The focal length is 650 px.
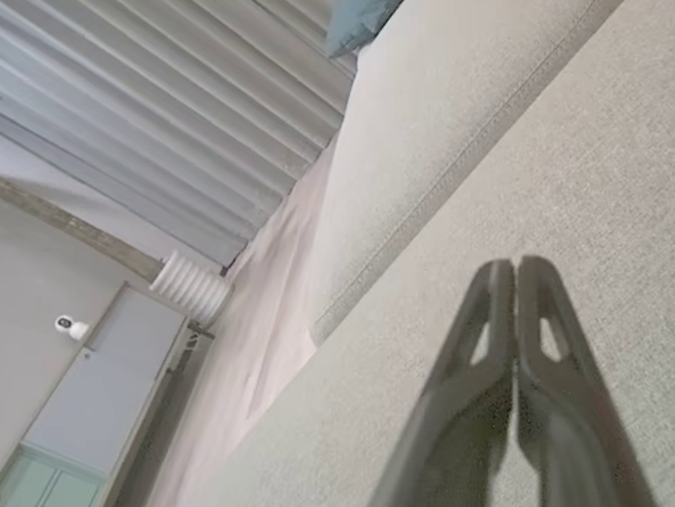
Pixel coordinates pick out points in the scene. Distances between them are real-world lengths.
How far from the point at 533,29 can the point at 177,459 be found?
2.422 metres

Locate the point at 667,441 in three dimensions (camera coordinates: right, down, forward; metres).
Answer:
(0.092, 0.054, 0.172)

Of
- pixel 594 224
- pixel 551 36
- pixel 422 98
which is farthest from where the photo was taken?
pixel 422 98

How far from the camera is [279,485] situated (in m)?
0.422

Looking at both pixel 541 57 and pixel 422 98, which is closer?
pixel 541 57

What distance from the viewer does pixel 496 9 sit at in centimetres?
71.9

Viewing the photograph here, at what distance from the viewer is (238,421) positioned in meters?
2.235

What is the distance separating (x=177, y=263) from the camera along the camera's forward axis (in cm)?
380.5

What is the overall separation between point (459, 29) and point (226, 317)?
2900 millimetres

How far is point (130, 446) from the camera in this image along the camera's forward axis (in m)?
2.822

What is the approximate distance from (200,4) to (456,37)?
10.891 feet

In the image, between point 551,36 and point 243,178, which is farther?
point 243,178

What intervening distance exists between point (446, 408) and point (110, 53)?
426.8cm

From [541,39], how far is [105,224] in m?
3.927

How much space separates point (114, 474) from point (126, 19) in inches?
95.38

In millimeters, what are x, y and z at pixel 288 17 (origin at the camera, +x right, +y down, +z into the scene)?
(-265, -1317, 3787)

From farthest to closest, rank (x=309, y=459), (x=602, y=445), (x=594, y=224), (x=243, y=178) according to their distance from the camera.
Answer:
(x=243, y=178) → (x=309, y=459) → (x=594, y=224) → (x=602, y=445)

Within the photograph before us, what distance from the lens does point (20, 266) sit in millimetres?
3637

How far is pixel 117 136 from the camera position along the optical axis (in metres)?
4.255

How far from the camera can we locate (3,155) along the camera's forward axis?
164.39 inches

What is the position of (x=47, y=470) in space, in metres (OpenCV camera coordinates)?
(-0.968, 0.743, 2.577)

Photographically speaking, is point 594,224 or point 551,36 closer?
point 594,224

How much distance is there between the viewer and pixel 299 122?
4.076 meters
